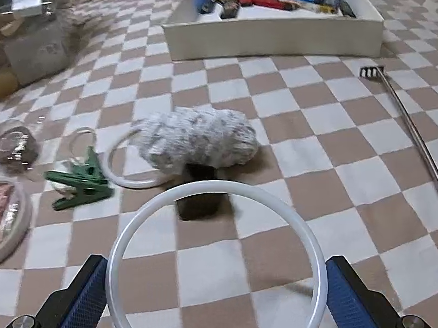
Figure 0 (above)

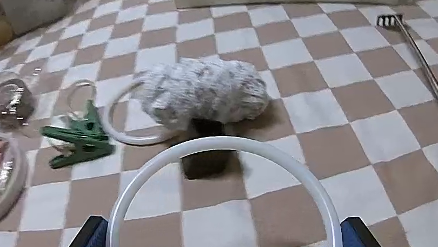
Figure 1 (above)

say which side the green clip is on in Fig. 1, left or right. left
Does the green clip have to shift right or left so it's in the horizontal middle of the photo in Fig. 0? right
